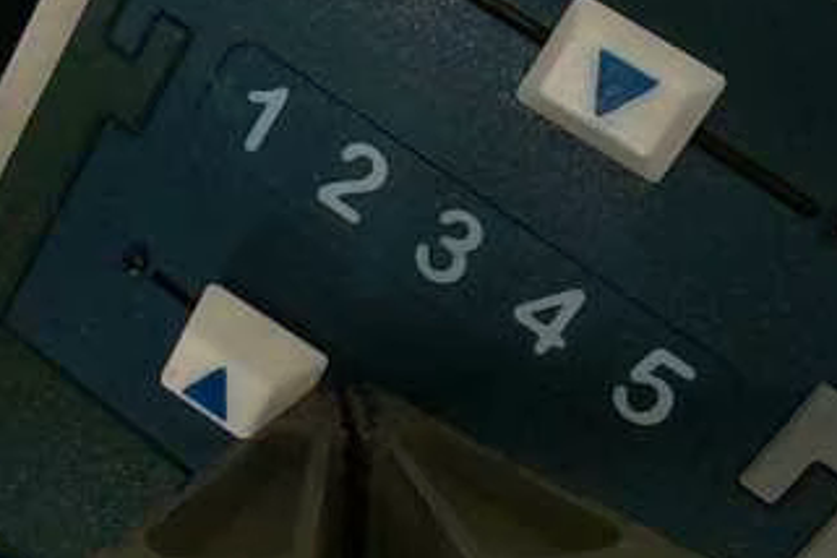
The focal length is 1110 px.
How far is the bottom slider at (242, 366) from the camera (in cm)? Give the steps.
True size ≈ 1.5 cm
Opposite edges: (208, 418), (273, 320)
Size in the image = √((273 − 208)² + (418 − 320)²) = 118 px
Depth = focal length × true size / size in the image = 1110 × 1.5 / 118 = 14.1 cm
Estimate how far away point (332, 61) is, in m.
0.14
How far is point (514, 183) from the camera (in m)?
0.14
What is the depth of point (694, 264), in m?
0.13
